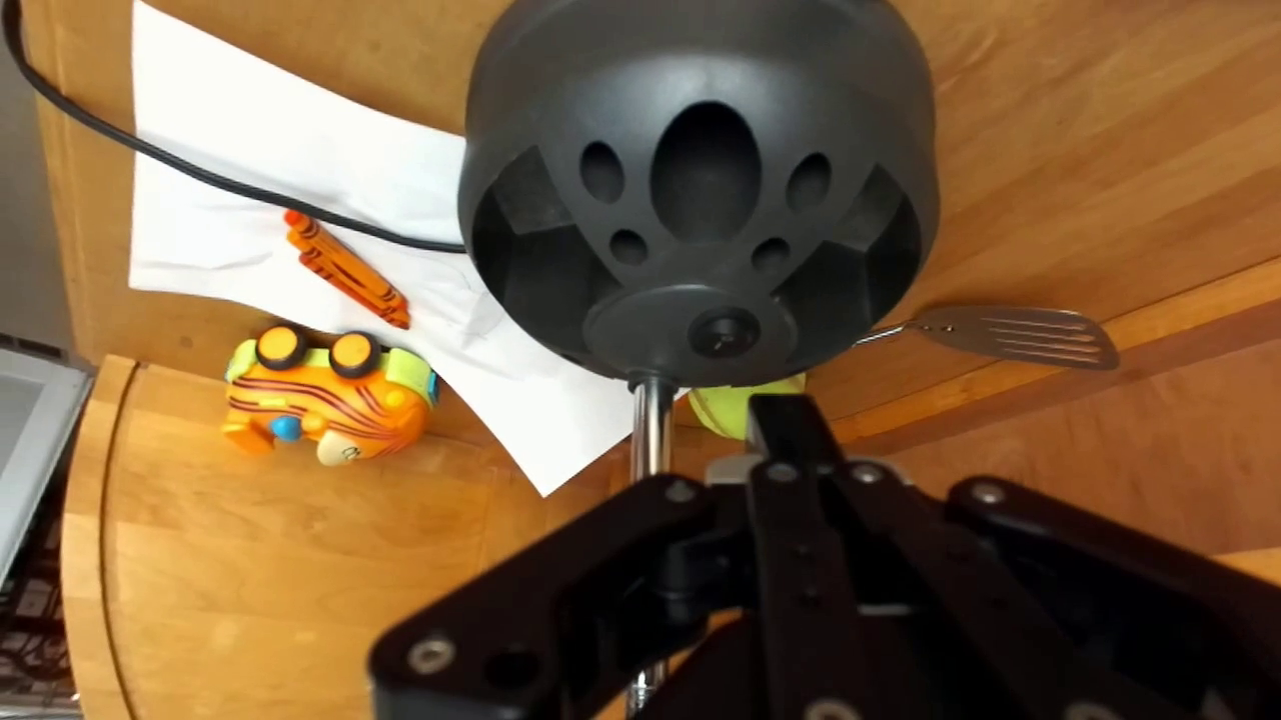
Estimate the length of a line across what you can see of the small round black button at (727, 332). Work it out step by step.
Real size ≈ 2.2 cm
Opposite edges: (689, 342), (759, 325)
Size in pixels = sqrt((759 - 689)^2 + (342 - 325)^2) = 72 px
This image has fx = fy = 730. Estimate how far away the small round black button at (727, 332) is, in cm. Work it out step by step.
Depth = focal length * real size / size in pixels = 730 * 2.2 / 72 = 22.3 cm
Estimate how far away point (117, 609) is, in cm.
46.2
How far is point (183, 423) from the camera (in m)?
0.51
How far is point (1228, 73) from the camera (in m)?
0.24
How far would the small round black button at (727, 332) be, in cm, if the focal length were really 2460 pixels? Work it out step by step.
Depth = focal length * real size / size in pixels = 2460 * 2.2 / 72 = 75.2 cm
